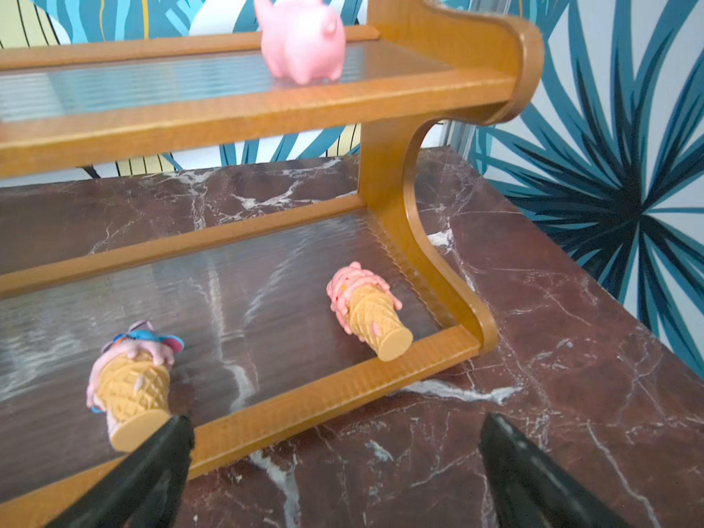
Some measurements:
How far is the surface at 149,115 from me, looking through this camera? A rough figure will do. 0.09 m
How far away does the surface at 41,70 sit from the point where this was shot? A rough figure will do. 0.15 m
Depth of the surface at 298,111 from the viewer? A rough figure will do. 0.10 m
What's the z-distance of the surface at 209,437 from the camera? A rough figure will do. 0.15 m
Which of the surface at 497,498 or the surface at 605,28 is the shorter distance from the camera? The surface at 497,498
